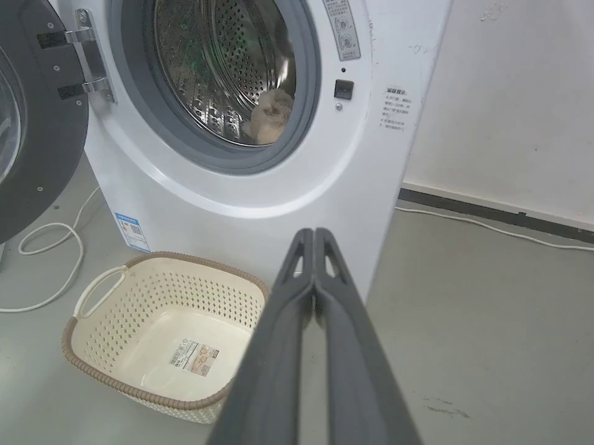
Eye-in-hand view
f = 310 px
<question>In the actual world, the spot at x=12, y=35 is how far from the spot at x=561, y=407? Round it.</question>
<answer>42 inches.</answer>
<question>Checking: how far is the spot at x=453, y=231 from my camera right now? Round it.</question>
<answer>35 inches.</answer>
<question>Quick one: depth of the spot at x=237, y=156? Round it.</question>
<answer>22 inches.</answer>
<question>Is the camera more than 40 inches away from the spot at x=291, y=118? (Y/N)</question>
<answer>N.</answer>
